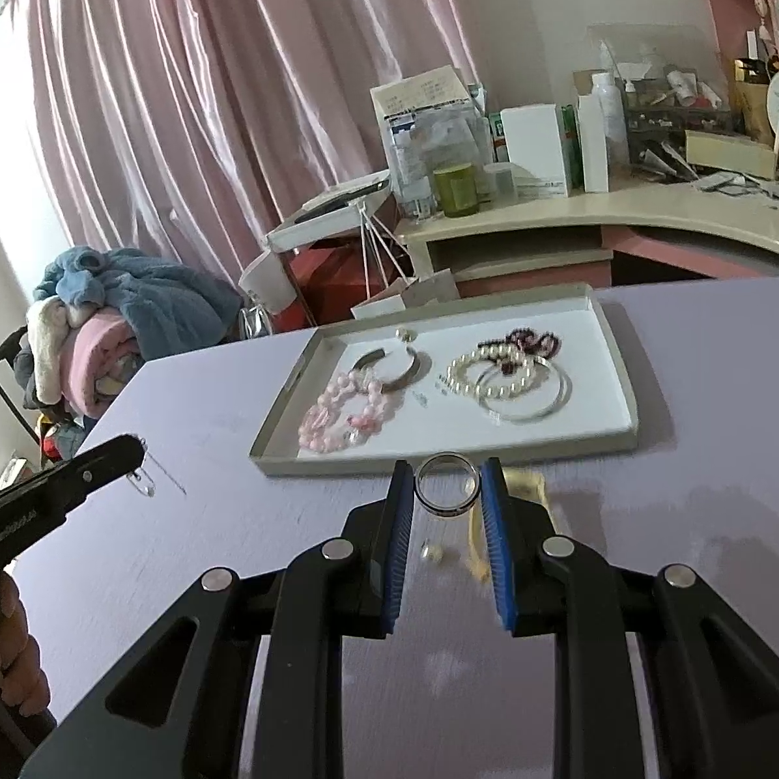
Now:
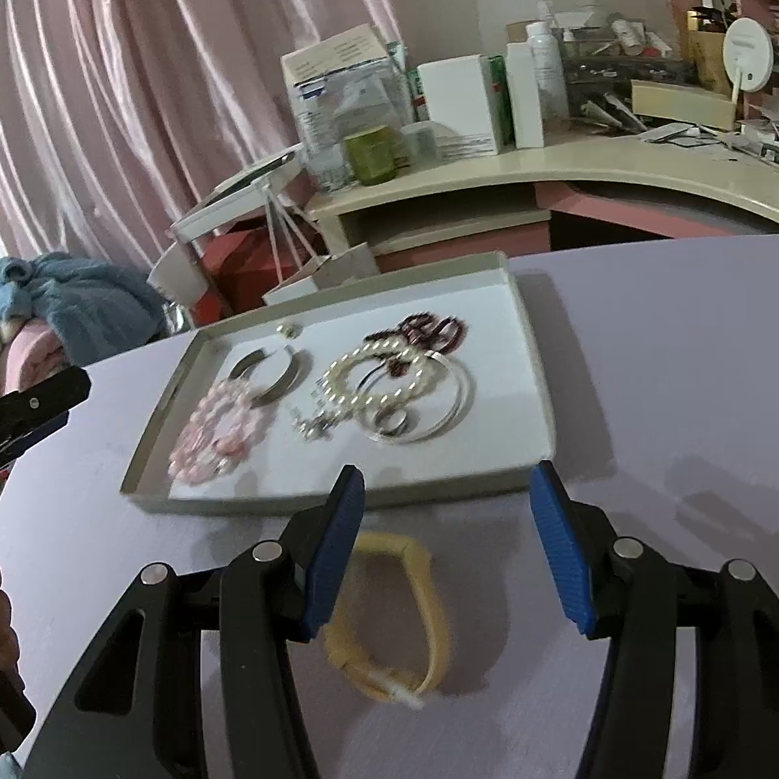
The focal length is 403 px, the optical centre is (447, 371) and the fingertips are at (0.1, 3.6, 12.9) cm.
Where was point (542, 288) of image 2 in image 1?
[617, 314]
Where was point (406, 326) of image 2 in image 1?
[513, 337]
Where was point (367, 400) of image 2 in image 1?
[487, 390]
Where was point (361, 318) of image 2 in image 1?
[471, 330]
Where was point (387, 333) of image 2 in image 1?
[498, 342]
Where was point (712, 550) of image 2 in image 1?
[754, 523]
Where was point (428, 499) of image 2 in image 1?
[542, 459]
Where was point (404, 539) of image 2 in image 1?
[539, 476]
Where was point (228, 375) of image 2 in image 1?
[352, 367]
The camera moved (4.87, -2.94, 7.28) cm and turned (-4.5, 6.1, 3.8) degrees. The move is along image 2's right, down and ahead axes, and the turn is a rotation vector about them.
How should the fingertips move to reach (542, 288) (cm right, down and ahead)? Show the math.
In image 1: (617, 314)
Lens distortion: too large to triangulate
Depth by eye ≈ 30.3 cm
Right of the camera ≈ 7.4 cm
Down from the camera ≈ -6.5 cm
From the fingertips = (right, down, depth) - fingertips = (7.4, -6.5, 30.3) - (0.1, 3.6, 12.9) = (7.3, -10.1, 17.4) cm
Between the fingers? no
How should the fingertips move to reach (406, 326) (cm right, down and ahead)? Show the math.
In image 1: (513, 337)
Lens distortion: small
Corrected for the turn = (513, 337) rotated by (4.5, -6.1, -3.8) degrees = (467, 303)
Shift in x = 467 - 406 = 61 px
Pixels from centre = 467 - 447 = 20 px
Depth = (focal length × move right - pixels from centre × move ahead) / shift = (403 × 4.87 - 20 × 7.28) / 61 = (1962.61 - 145.6) / 61 = 1817.01 / 61 = 29.8 cm
Right of the camera = (x - centre x) × depth / focal length = (406 - 447) × 29.8 / 403 = -3.0 cm
Down from the camera = (y - centre y) × depth / focal length = (326 - 371) × 29.8 / 403 = -3.3 cm
From the fingertips = (right, down, depth) - fingertips = (-3.0, -3.3, 29.8) - (0.1, 3.6, 12.9) = (-3.1, -6.9, 16.9) cm
Between the fingers? no
